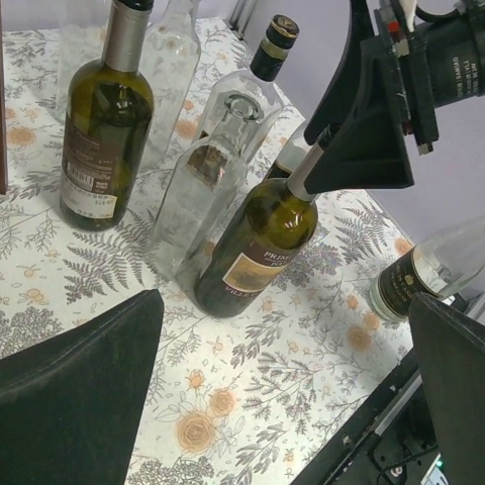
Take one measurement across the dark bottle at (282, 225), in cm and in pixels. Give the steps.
Real size ≈ 7.0 cm
Edge pixels: (244, 201), (307, 242)
Size in the image = sqrt((307 - 244)^2 + (242 - 201)^2) = 75 px
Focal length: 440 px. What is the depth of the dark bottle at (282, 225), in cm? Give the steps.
Depth = focal length * real size / size in the image = 440 * 7.0 / 75 = 41.1 cm
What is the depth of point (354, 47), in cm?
32.0
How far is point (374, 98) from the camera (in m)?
0.266
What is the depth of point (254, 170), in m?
0.692
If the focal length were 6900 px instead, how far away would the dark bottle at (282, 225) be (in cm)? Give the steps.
Depth = focal length * real size / size in the image = 6900 * 7.0 / 75 = 644.0 cm
